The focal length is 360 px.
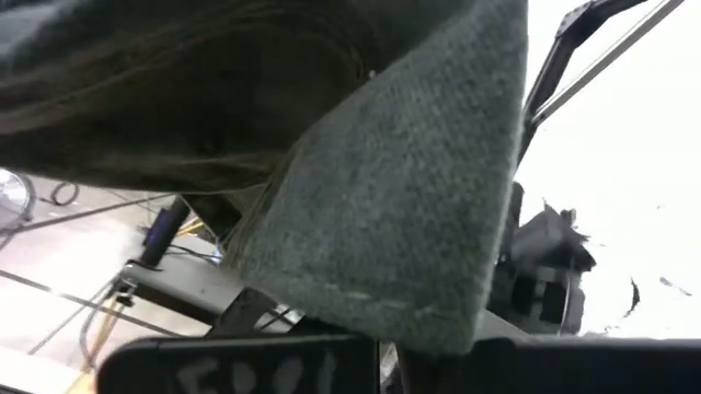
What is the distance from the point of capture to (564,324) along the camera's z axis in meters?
0.278

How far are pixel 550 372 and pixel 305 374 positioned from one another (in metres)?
0.026

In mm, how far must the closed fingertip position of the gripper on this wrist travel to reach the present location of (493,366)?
68

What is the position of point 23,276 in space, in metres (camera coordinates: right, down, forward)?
(-2.030, 0.468, 2.158)

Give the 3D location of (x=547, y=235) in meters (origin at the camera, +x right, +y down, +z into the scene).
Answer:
(0.188, 0.035, 0.343)

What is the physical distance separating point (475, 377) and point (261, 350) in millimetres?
29

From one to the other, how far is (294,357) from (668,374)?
0.129 feet

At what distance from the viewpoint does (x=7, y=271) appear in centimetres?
213.1

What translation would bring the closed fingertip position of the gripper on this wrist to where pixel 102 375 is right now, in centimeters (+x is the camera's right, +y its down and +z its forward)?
(-3.6, -0.1, -7.3)

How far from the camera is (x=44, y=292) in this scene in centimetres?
211.6

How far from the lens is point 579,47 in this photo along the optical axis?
64.9cm

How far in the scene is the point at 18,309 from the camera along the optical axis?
1.886m

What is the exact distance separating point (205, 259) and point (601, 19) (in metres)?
1.147

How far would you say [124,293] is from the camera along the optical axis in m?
0.869

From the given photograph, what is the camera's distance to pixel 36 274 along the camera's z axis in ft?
7.377

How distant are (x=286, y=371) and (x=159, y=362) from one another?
1.3 centimetres

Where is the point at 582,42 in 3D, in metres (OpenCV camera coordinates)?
(0.419, -0.291, 0.644)

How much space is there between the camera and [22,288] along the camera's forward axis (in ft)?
6.715

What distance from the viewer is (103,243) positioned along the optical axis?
311.0 centimetres
